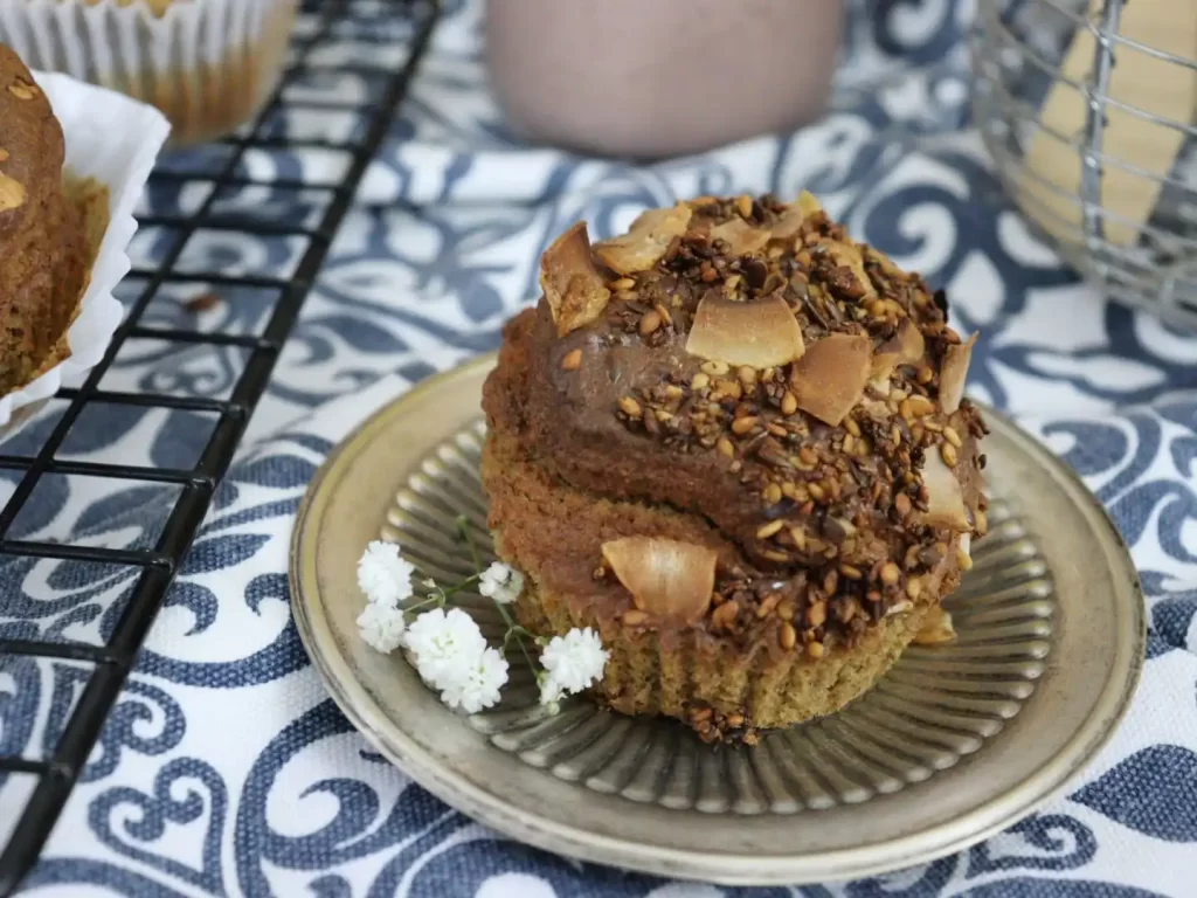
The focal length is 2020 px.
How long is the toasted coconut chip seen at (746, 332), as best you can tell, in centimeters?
Roughly 1.7 cm at its longest.

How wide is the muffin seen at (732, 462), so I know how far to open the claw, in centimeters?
About 7.3 cm.

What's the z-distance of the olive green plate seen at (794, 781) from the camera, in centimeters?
Close to 29.3 cm.

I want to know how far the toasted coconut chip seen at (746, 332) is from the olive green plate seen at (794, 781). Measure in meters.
They're about 0.066 m apart.

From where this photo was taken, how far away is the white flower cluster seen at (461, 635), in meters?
The white flower cluster seen at (461, 635) sits about 0.294 m away.

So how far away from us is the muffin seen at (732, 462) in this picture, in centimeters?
Approximately 29.3 cm.

